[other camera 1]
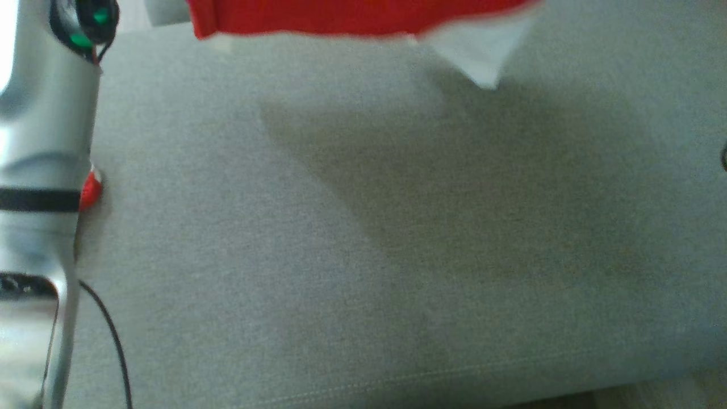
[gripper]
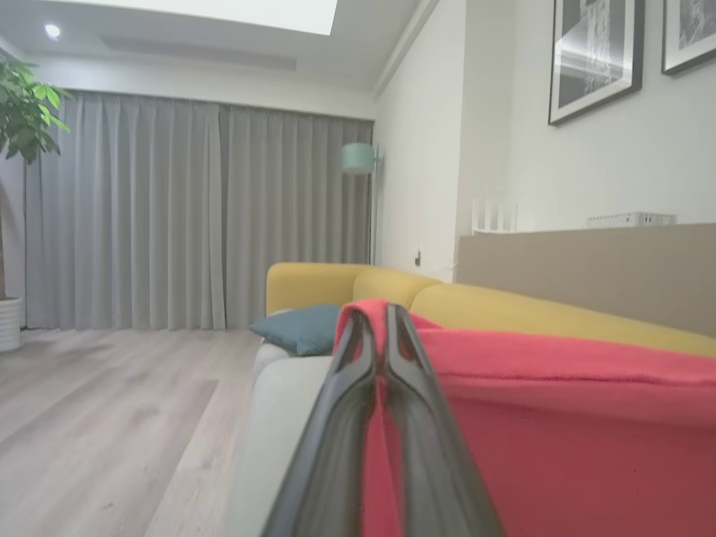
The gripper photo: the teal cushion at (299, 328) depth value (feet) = 5.3
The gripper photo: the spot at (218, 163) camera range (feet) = 11.4
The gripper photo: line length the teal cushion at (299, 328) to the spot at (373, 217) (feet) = 7.3
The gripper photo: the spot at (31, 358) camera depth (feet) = 7.9
